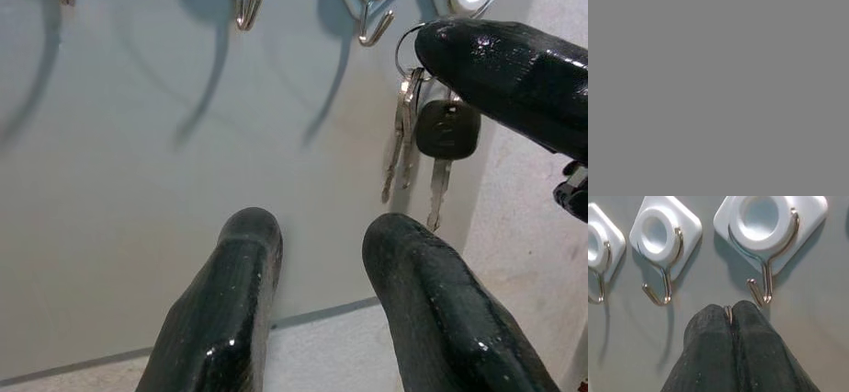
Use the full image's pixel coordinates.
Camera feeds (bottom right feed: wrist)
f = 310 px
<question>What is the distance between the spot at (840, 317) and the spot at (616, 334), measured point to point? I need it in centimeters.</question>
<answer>Straight line: 16 centimeters.</answer>
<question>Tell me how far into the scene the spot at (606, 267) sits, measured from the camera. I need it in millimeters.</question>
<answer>Somewhere near 214 millimeters.</answer>
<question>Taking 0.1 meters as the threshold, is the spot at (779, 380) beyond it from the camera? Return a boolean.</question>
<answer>false</answer>
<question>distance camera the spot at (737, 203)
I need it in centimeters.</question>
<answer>14 centimeters or so.</answer>
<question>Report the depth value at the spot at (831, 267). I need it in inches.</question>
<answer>Looks like 5 inches.</answer>
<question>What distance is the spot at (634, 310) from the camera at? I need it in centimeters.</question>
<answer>Its depth is about 21 centimeters.</answer>
